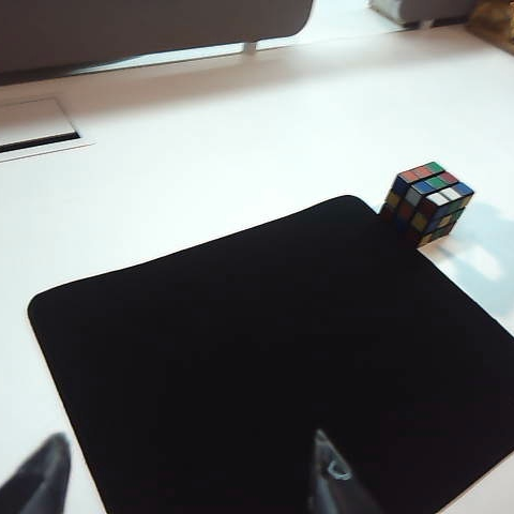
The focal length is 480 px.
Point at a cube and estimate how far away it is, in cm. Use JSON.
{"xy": [426, 200], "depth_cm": 47.4}
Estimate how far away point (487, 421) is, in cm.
37.5
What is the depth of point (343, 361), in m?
0.394
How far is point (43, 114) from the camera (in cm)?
58.1
